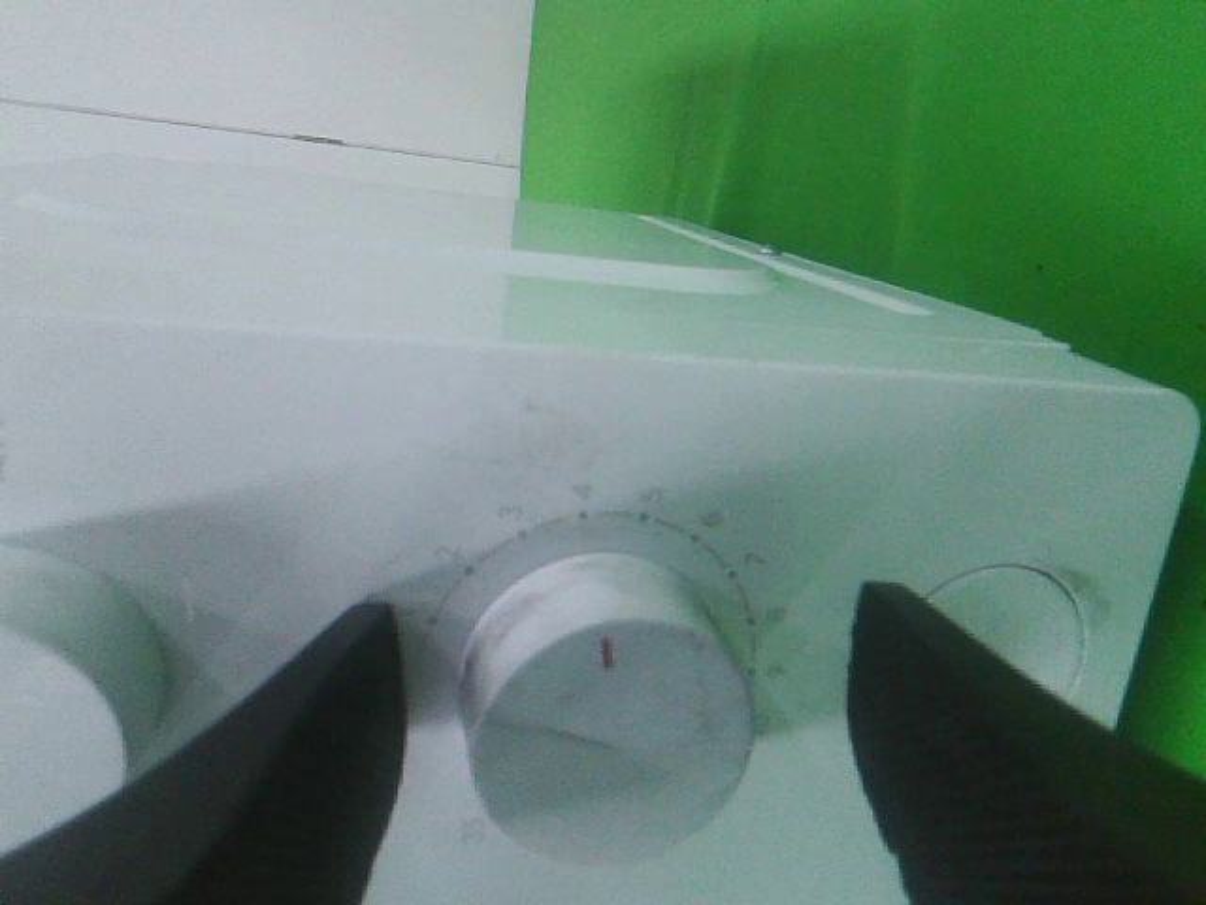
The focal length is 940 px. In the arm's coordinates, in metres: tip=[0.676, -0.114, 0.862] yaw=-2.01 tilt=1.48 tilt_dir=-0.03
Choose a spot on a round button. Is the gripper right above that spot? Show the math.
Round button: at (1018, 625)
Going straight down, the gripper lands at: (605, 663)
Gap right in the image ~ -0.003 m
Gap up in the image ~ 0.018 m
Image right, in the arm's axes = (cos(yaw), sin(yaw)) = (cos(-2.01), sin(-2.01)) = (-0.425, -0.905)
Image up, in the arm's axes = (-sin(yaw), cos(yaw)) = (0.905, -0.425)
Move = gap right * image right + gap up * image up = -0.003 * (-0.425, -0.905) + 0.018 * (0.905, -0.425) = (0.018, -0.005) m
New position = tip + move = (0.676, -0.114) + (0.018, -0.005) = (0.694, -0.119) m
Length of the move = sqrt(0.018**2 + (-0.005)**2) = 0.019 m
Lined up (within 0.02 m)? 0.019 < 0.02, so yes
